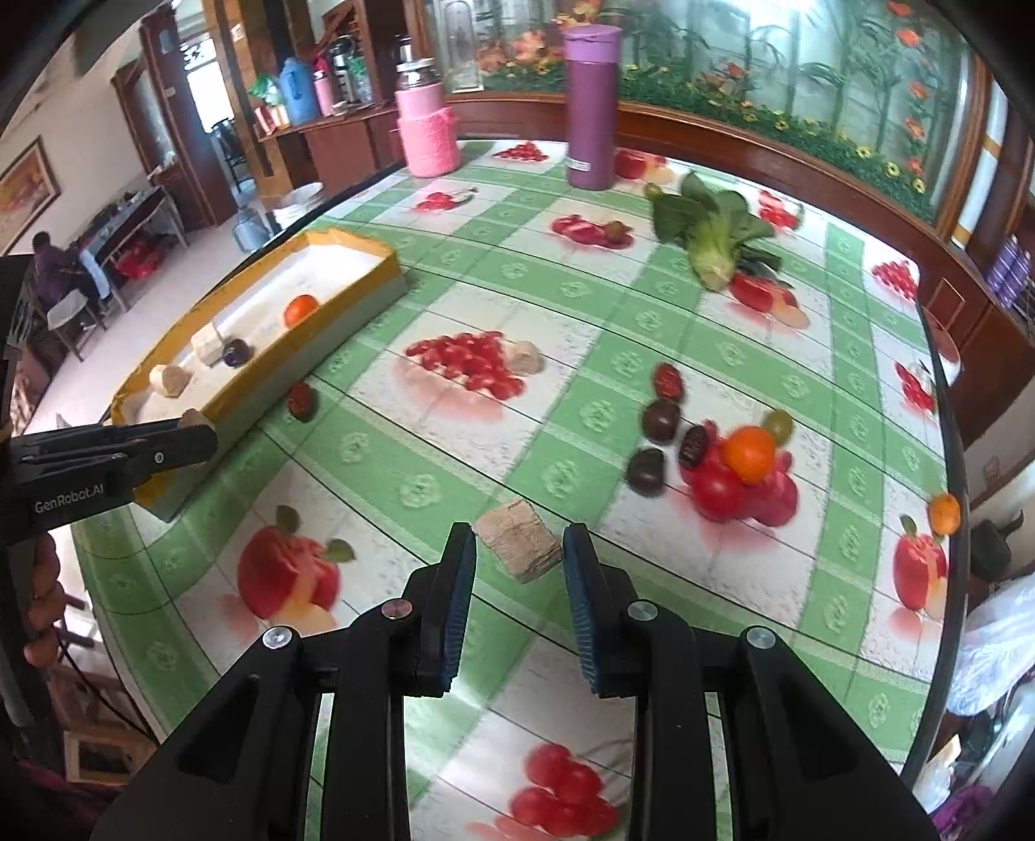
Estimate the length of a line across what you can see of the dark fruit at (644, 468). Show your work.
True size ≈ 2.6 cm
Edges: (644, 495), (645, 447)
Apparent size = √((645 − 644)² + (495 − 447)²) = 48 px
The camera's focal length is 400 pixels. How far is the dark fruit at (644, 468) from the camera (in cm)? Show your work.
Distance from the camera = focal length × true size / apparent size = 400 × 2.6 / 48 = 21.7 cm
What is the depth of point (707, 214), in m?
0.286
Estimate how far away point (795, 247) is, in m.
0.350
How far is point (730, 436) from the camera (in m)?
0.204
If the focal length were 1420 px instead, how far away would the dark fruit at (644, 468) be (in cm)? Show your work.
Distance from the camera = focal length × true size / apparent size = 1420 × 2.6 / 48 = 76.9 cm
